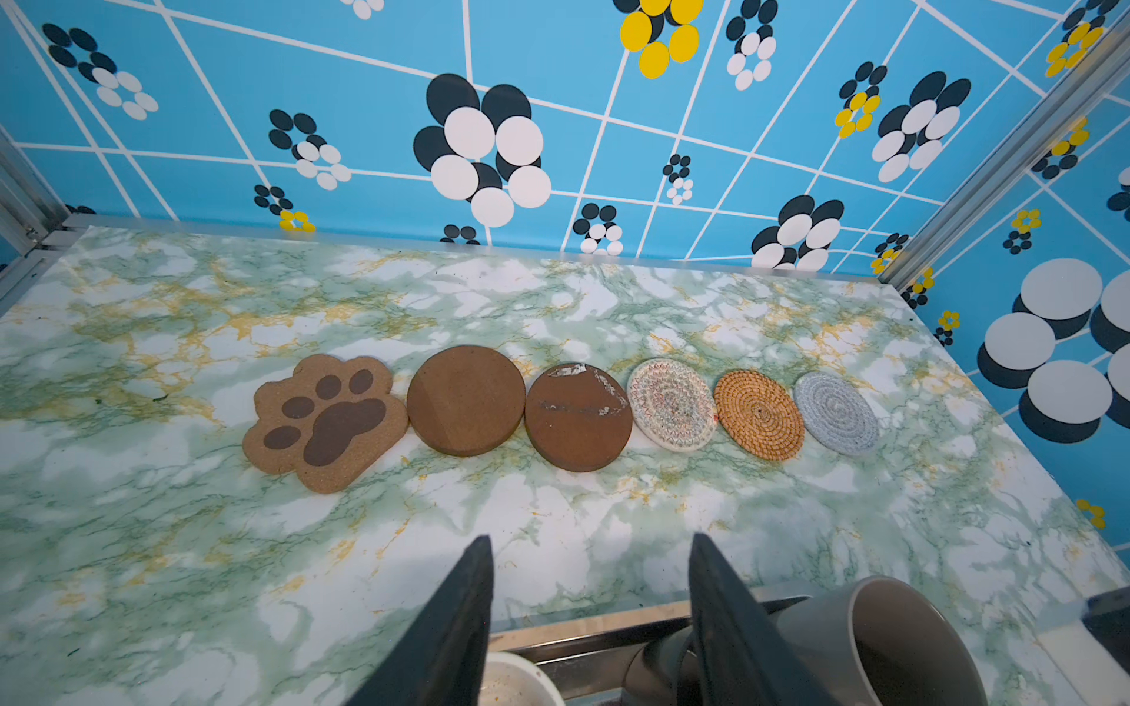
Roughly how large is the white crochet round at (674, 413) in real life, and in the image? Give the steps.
Actual size ≈ 10.6 cm
Opposite edges: (660, 357), (685, 452)
Apparent size = √((685 - 660)² + (452 - 357)²) = 98 px
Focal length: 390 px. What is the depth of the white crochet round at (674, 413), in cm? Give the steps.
Depth = focal length · actual size / apparent size = 390 · 10.6 / 98 = 42.2 cm
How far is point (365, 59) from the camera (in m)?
0.392
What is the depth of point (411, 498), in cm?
32.4
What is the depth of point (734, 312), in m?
0.559
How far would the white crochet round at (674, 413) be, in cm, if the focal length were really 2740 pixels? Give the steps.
Depth = focal length · actual size / apparent size = 2740 · 10.6 / 98 = 296.4 cm
